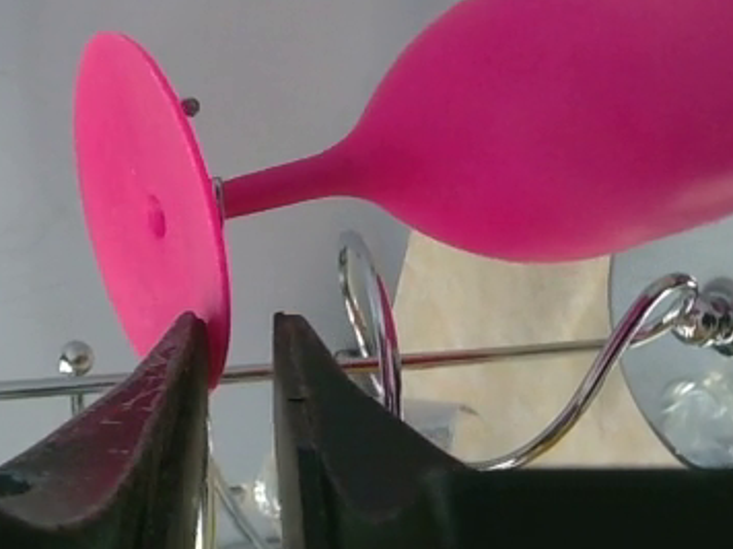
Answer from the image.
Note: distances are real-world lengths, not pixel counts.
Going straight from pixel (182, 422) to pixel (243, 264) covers 0.578 metres.
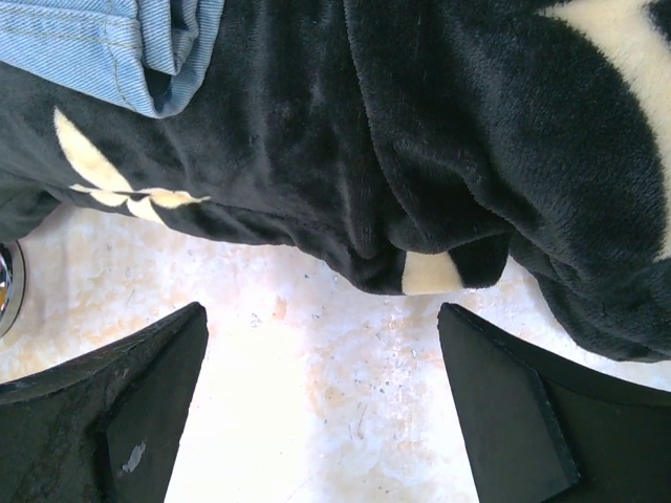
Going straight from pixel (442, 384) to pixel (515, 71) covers 0.231 metres.
